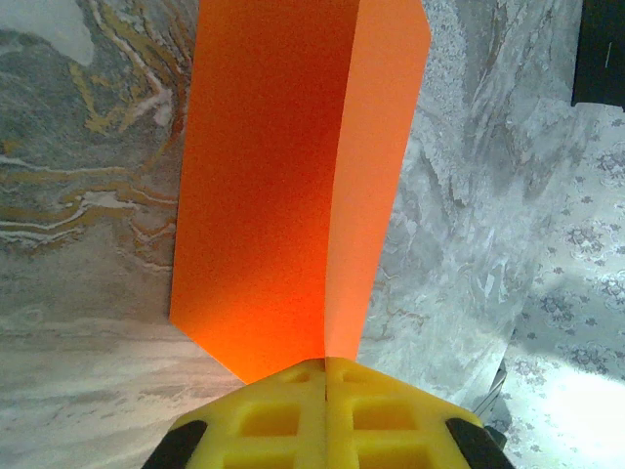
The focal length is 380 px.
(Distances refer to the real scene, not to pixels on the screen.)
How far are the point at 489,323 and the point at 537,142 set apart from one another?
195 millimetres

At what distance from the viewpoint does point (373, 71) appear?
98mm

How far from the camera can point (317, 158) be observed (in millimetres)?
74

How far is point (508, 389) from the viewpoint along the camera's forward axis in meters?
0.639

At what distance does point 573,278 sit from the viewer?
0.577 meters

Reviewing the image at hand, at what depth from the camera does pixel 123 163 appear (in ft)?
0.264

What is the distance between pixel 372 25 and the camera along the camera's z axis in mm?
95

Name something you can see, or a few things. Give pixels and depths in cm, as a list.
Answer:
- paper (274, 187): 7.8 cm

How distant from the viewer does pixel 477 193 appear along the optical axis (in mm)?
244

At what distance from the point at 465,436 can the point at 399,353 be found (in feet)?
0.618

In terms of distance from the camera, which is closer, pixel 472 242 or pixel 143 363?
pixel 143 363

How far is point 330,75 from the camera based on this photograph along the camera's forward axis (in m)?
0.070

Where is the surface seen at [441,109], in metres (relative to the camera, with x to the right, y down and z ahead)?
(0.057, -0.057, 0.175)

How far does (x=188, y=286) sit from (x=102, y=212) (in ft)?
0.087

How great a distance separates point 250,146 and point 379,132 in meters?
0.045

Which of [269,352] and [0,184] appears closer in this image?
[0,184]

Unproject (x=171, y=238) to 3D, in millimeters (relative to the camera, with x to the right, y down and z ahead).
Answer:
(-36, 1, 95)

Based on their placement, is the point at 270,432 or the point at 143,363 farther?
the point at 143,363
